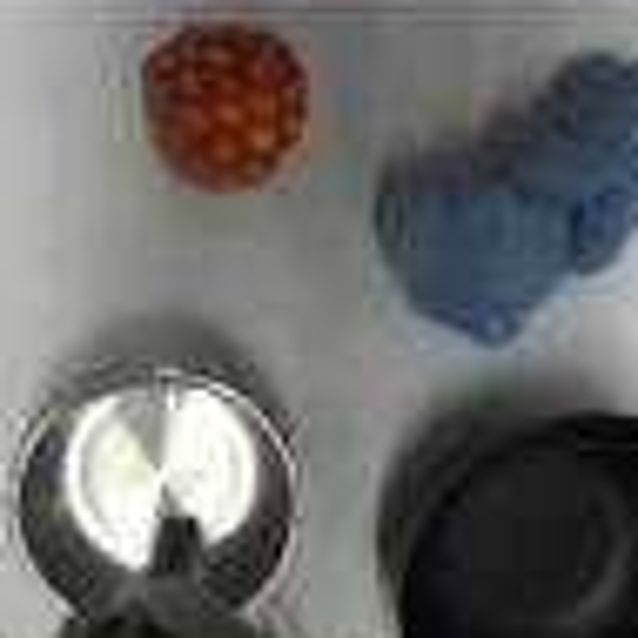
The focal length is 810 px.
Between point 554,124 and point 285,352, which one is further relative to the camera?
point 285,352

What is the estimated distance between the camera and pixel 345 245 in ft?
1.330

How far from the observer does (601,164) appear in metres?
0.353

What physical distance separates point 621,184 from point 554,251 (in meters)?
0.036

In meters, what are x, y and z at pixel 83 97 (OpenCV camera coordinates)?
(-0.109, -0.102, 0.383)

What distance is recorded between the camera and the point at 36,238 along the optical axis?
38.6cm

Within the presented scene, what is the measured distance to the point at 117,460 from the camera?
0.399 m

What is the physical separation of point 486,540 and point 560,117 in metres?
0.209

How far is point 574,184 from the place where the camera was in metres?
0.354

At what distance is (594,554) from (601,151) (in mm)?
210

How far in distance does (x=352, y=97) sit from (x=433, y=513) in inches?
7.97

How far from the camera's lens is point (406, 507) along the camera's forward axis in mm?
423

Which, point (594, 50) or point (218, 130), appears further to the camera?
point (594, 50)

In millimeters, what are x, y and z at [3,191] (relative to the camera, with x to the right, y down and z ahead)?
(-148, -60, 382)

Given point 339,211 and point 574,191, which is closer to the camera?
point 574,191

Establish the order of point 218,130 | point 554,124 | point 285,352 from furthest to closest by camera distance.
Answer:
1. point 285,352
2. point 554,124
3. point 218,130

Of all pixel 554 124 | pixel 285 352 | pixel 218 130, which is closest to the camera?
pixel 218 130

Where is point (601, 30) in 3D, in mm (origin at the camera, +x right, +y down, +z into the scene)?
(131, -134, 412)

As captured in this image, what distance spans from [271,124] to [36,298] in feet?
0.465

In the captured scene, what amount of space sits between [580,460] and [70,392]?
0.262 metres

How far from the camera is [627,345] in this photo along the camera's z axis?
1.411ft

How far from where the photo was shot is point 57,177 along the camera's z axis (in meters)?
0.384

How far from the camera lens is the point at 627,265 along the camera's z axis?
0.426m
